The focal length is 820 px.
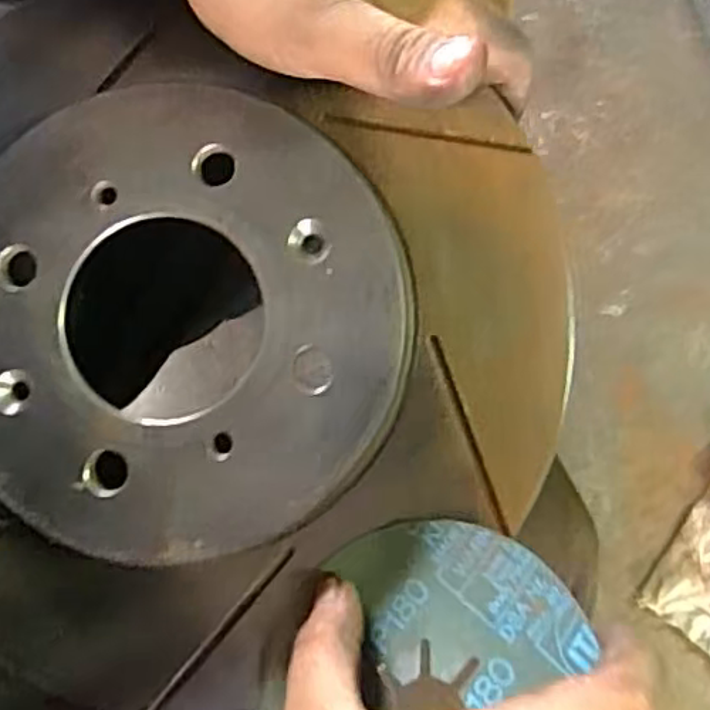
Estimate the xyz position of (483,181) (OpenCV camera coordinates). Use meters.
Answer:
(0.044, -0.059, 0.273)

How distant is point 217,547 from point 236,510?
0.041 ft

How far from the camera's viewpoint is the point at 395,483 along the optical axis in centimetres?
27.6

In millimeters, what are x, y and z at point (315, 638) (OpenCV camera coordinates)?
(-11, 81, 247)

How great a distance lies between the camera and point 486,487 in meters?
0.270

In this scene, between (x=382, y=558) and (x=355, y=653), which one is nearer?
(x=355, y=653)

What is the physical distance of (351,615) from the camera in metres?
0.253

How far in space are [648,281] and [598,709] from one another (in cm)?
38.3

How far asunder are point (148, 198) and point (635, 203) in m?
0.381

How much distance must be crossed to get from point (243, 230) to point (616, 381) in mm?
336

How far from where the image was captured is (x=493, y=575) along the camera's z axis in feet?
0.827

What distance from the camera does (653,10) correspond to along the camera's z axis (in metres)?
0.561

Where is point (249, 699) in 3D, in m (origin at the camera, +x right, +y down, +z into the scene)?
(-0.034, 0.110, 0.277)

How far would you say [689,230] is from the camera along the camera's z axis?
53.5 centimetres

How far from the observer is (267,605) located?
27.8 centimetres

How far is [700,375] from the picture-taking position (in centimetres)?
51.9

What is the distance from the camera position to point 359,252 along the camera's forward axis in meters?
0.251

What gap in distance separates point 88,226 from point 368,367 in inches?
3.92

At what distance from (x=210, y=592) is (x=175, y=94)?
163 mm
